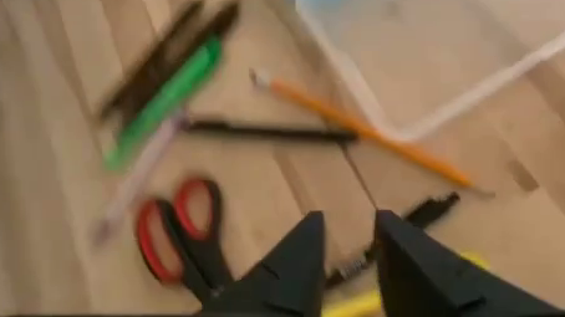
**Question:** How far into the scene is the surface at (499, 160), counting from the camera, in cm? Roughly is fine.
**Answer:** 23

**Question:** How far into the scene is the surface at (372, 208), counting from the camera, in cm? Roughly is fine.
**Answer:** 25

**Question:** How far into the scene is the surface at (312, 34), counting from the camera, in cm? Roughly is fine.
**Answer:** 30

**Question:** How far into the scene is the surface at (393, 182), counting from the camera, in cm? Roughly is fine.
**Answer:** 25

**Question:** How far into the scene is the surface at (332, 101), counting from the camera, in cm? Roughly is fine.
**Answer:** 28

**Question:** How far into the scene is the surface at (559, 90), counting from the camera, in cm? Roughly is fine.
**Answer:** 22

